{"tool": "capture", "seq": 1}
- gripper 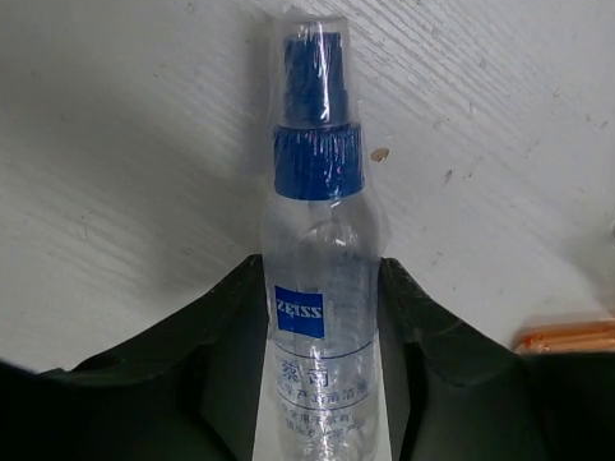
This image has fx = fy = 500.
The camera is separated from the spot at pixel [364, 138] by 14.4 centimetres.
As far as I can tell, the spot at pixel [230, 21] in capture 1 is 12.5 centimetres from the camera.
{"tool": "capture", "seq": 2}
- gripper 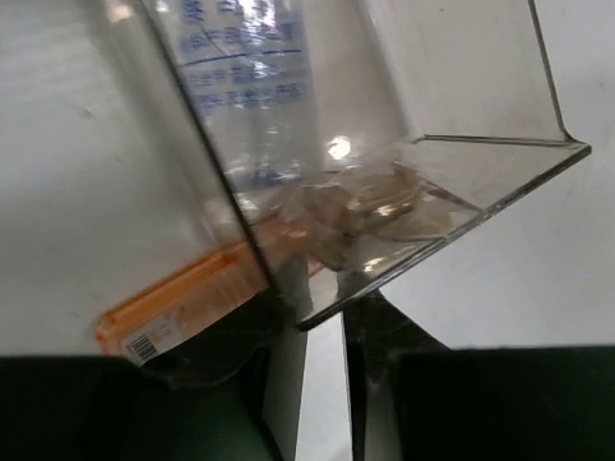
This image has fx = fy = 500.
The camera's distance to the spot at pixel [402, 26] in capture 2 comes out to 16.6 centimetres.
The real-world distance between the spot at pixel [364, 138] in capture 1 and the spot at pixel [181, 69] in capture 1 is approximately 5.3 centimetres.
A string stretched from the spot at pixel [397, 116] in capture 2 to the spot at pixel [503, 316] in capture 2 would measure 9.7 centimetres.
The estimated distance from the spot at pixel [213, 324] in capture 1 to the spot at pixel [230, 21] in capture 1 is 7.6 centimetres.
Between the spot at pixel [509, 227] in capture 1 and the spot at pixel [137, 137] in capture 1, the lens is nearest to the spot at pixel [137, 137] in capture 1.
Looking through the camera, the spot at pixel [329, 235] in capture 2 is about 13.8 centimetres away.
